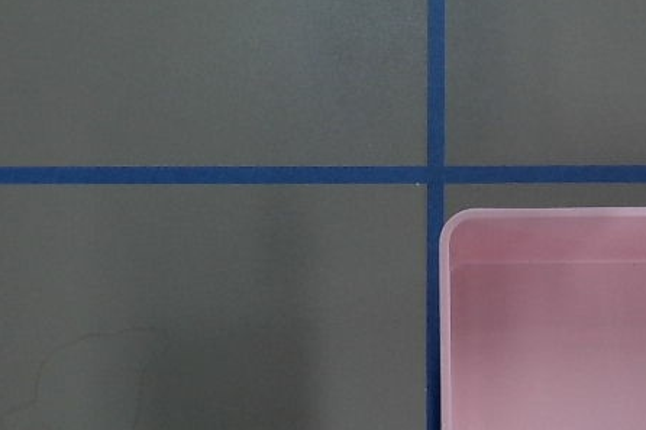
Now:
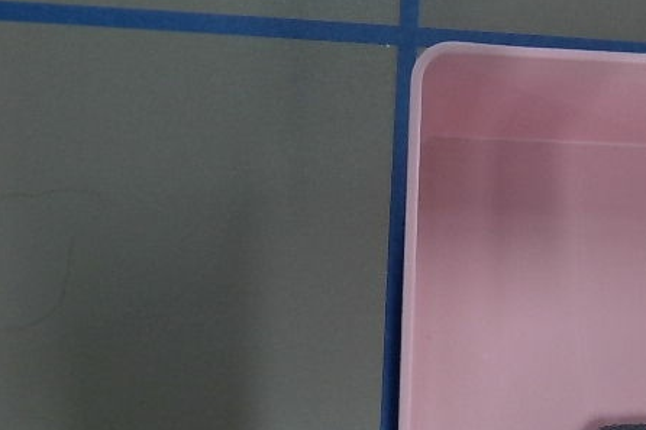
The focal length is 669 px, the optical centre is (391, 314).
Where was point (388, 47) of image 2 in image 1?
[418, 185]
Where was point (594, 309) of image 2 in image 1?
[624, 416]
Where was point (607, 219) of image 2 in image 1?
[631, 331]
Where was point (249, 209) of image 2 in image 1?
[298, 337]
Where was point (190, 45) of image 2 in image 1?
[242, 194]
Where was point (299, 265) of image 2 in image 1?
[345, 386]
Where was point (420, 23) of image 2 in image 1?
[446, 163]
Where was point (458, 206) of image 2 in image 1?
[489, 325]
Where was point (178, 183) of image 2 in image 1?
[234, 317]
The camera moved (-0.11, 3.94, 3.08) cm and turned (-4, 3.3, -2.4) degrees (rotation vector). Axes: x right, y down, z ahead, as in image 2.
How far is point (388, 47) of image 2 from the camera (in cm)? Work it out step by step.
Match in image 1: (418, 185)
Lens distortion: small
Without the rotation = (418, 185) rotated by (4, -3.3, 2.4) degrees = (386, 136)
Disparity in y = 136 − 47 = 89 px
Pixels from centre = 136 − 314 = -178 px
Depth = (focal length × move down − pixels from centre × move ahead) ÷ disparity = (669 × 3.94 − (-178) × 3.08) ÷ 89 = (2635.86 − (-548.24)) ÷ 89 = 3184.1 ÷ 89 = 35.8 cm
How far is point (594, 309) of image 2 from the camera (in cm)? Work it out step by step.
Match in image 1: (624, 416)
Lens distortion: small
Without the rotation = (624, 416) rotated by (4, -3.3, 2.4) degrees = (576, 376)
Disparity in y = 376 − 309 = 67 px
Pixels from centre = 376 − 314 = 62 px
Depth = (focal length × move down − pixels from centre × move ahead) ÷ disparity = (669 × 3.94 − 62 × 3.08) ÷ 67 = (2635.86 − 190.96) ÷ 67 = 2444.9 ÷ 67 = 36.5 cm
